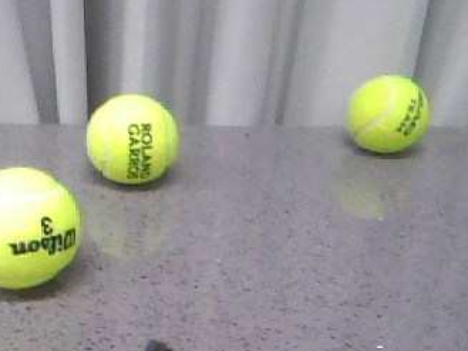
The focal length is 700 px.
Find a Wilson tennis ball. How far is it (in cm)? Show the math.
Location: (19, 219)
Endpoints: (17, 168), (17, 287)
Apparent size = 287 − 168 = 119 px
Real size ≈ 6.4 cm
Depth = focal length × real size ÷ apparent size = 700 × 6.4 ÷ 119 = 37.6 cm
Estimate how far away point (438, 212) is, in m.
0.504
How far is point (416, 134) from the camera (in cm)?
57.6
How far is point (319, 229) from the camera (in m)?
0.473
